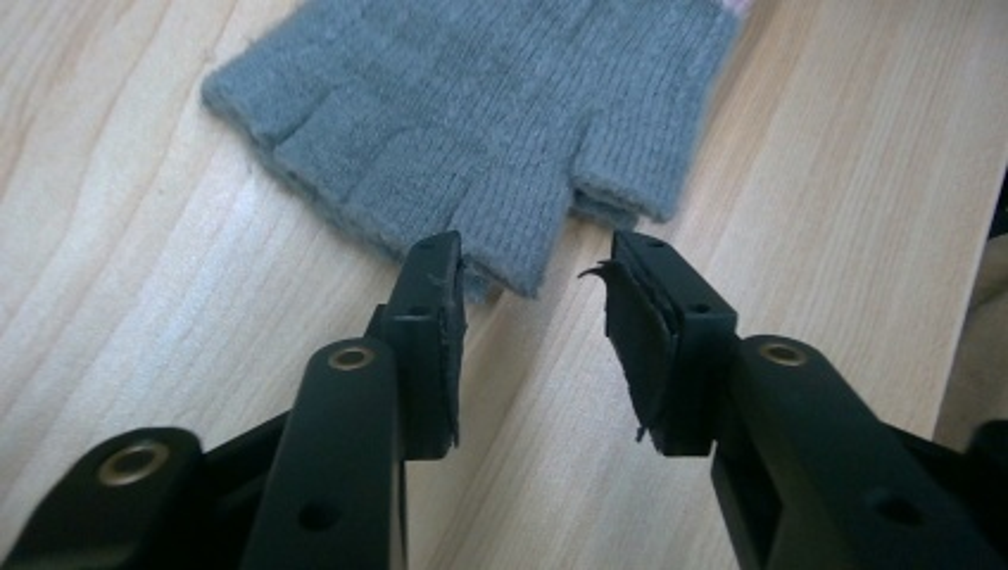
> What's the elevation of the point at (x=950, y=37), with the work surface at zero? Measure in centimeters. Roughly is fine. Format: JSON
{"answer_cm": 0}
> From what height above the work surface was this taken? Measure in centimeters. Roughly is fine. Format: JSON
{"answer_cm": 14}
